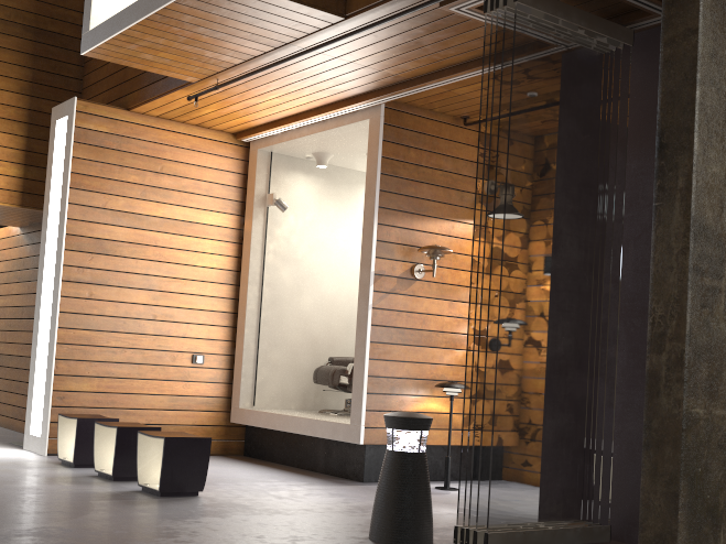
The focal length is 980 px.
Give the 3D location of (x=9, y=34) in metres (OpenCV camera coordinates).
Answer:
(-3.37, -2.26, 9.23)

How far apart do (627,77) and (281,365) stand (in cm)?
470

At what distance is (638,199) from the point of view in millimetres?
5921

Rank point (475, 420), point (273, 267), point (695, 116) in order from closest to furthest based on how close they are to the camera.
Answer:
point (695, 116), point (475, 420), point (273, 267)

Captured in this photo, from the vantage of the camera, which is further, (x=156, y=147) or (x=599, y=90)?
(x=156, y=147)

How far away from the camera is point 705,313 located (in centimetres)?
332

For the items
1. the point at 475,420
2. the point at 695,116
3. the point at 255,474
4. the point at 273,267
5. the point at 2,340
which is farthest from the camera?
the point at 2,340

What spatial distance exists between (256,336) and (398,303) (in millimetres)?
1897

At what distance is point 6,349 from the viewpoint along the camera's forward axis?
1070cm

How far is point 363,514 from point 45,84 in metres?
5.64

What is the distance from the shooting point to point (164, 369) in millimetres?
8781

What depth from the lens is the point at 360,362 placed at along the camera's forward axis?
764 cm

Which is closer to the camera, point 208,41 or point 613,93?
point 613,93

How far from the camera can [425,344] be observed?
7.99 m

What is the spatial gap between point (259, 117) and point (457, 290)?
7.63 feet

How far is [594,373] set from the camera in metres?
5.52

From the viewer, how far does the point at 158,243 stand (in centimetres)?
879

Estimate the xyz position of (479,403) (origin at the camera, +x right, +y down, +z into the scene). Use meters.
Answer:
(0.61, 0.70, 5.16)

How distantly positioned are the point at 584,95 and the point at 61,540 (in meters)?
3.65

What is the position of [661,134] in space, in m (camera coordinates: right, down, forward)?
(1.03, -0.47, 3.42)

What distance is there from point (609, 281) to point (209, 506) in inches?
109

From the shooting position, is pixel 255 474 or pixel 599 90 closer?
pixel 599 90

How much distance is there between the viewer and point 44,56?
9421mm
